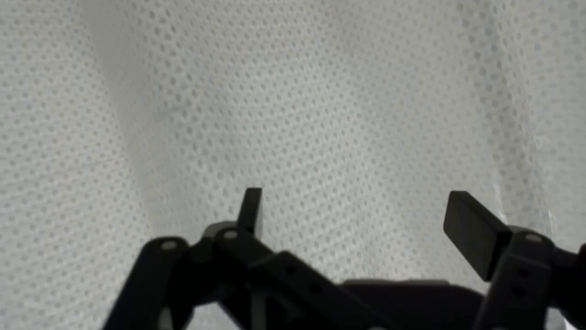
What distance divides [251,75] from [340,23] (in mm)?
85

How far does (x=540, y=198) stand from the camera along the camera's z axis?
0.608 ft

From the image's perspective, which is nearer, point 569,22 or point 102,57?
point 569,22

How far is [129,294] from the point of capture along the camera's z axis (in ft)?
0.28

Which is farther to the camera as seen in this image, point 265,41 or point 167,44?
point 265,41

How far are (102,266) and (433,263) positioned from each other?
0.24 meters

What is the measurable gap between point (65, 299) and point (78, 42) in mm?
190

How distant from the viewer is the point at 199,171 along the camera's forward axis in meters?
0.17

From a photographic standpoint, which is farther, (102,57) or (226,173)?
(102,57)

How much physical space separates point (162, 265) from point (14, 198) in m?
0.20

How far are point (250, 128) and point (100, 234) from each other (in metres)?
0.14

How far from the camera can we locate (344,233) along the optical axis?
229mm

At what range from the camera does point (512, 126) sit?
182 mm

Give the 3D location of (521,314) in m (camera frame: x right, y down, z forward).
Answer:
(0.050, 0.033, 0.074)

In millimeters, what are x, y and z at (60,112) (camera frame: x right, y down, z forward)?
(-175, -40, 251)

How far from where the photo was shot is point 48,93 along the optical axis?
0.816 feet

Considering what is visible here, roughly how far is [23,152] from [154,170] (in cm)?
10.0

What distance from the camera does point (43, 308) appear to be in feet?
0.73

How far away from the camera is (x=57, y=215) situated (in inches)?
9.32

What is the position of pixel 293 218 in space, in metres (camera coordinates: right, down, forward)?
(-0.001, 0.034, 0.215)

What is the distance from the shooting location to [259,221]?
0.447ft
